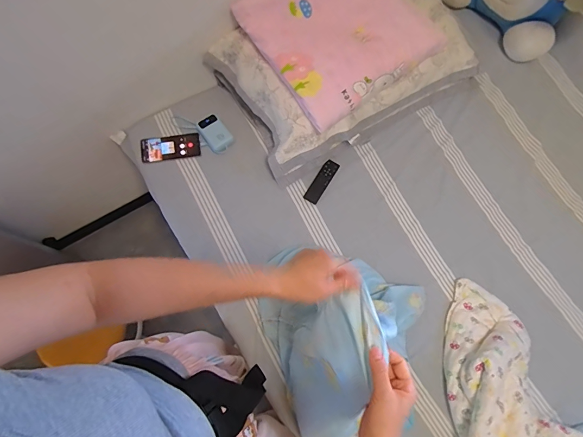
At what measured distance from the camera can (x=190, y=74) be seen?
969mm

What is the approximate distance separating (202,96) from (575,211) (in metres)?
1.108

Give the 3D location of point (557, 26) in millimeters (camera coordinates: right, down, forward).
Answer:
(810, -586, 1079)

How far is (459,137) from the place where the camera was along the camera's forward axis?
1076 mm

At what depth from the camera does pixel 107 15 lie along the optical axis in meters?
0.618

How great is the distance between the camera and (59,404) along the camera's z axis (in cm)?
24.9

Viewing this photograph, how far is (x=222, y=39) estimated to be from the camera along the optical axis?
3.025ft

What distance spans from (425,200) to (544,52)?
0.584m

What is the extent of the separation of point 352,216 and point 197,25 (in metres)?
0.602

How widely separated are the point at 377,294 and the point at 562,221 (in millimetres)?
594

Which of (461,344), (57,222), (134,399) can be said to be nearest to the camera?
(134,399)

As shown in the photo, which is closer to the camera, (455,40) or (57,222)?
(455,40)

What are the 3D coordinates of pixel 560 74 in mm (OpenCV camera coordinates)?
(833, -448, 1098)

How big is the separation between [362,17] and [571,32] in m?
0.691

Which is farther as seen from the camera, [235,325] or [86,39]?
[235,325]

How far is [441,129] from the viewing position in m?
1.055

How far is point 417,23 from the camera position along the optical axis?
34.39 inches

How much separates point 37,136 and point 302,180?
64.2 cm

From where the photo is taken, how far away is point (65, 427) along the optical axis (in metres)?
0.239

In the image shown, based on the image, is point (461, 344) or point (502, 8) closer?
point (461, 344)

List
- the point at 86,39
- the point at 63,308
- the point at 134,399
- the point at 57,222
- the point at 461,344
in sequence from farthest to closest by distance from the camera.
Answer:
1. the point at 57,222
2. the point at 461,344
3. the point at 86,39
4. the point at 63,308
5. the point at 134,399

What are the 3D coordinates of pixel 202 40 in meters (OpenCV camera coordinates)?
(-0.215, -0.432, 0.888)

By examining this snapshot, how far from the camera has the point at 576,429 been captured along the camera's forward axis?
82.9cm
